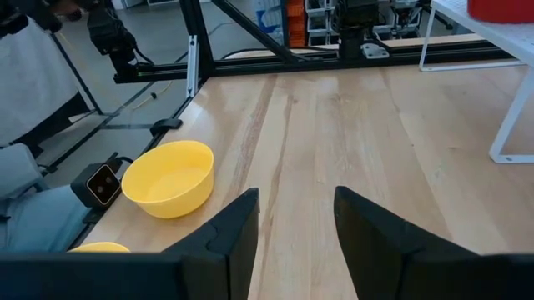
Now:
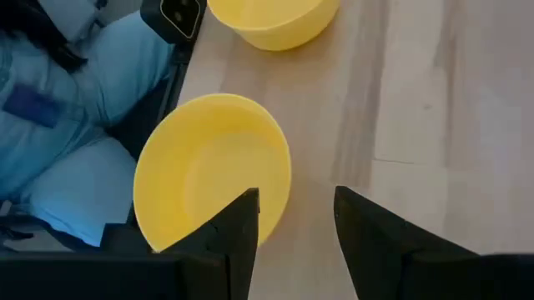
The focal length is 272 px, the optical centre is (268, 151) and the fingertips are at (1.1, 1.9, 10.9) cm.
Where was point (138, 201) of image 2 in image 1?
out of view
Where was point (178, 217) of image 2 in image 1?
out of view
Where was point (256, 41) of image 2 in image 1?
[152, 210]
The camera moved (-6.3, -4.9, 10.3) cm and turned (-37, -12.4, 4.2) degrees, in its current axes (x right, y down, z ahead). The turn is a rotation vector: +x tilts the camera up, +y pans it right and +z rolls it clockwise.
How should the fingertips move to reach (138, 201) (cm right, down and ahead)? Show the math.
Match in image 1: out of view, so can't triangulate
Estimated depth ≈ 19.4 cm
Right of the camera = (x − centre x) × depth / focal length = (138 − 268) × 19.4 / 272 = -9.3 cm
Down from the camera = (y − centre y) × depth / focal length = (201 − 151) × 19.4 / 272 = 3.6 cm
From the fingertips = (right, down, depth) − fingertips = (-9.3, 3.6, 19.4) − (1.1, 1.9, 10.9) = (-10.4, 1.7, 8.5) cm
Would closing now pinch that exact spot? no
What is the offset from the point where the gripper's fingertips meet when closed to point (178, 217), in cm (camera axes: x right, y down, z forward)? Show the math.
Match in image 1: out of view, so can't triangulate
Estimated depth ≈ 21.6 cm
Right of the camera = (x − centre x) × depth / focal length = (178 − 268) × 21.6 / 272 = -7.1 cm
Down from the camera = (y − centre y) × depth / focal length = (217 − 151) × 21.6 / 272 = 5.2 cm
From the fingertips = (right, down, depth) − fingertips = (-7.1, 5.2, 21.6) − (1.1, 1.9, 10.9) = (-8.2, 3.3, 10.7) cm
Would closing now pinch that exact spot? no
